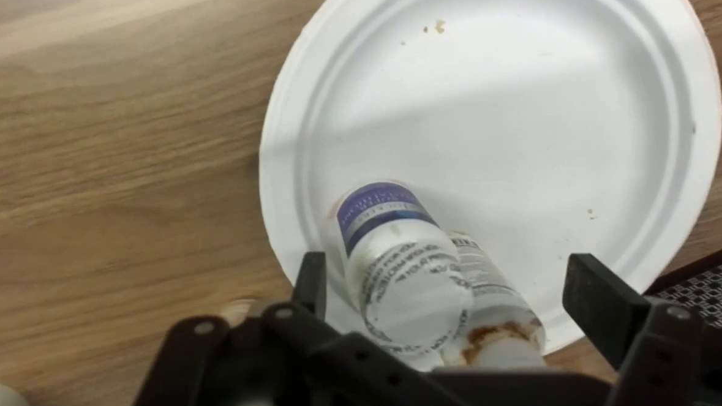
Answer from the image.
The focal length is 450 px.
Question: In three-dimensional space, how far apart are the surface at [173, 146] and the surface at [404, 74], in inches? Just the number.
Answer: 4.5

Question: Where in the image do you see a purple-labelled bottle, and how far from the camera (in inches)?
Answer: [388, 217], 6.4 inches

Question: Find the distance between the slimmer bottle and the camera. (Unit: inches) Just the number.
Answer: 7.0

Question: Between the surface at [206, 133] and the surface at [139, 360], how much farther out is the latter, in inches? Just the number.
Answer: 1.6

